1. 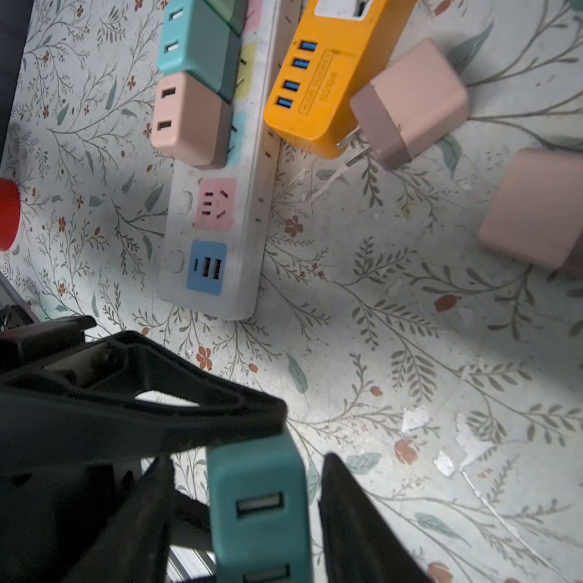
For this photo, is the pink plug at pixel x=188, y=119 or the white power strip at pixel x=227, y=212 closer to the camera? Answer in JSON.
{"estimate": "pink plug"}

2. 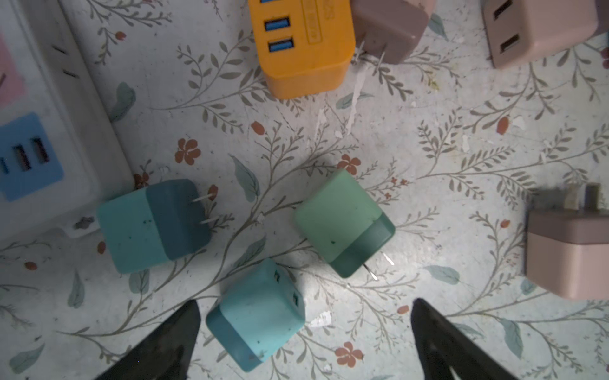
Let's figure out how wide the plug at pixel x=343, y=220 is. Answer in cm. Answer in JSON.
{"estimate_cm": 4.0}

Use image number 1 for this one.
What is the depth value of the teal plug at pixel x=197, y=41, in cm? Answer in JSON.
{"estimate_cm": 19.2}

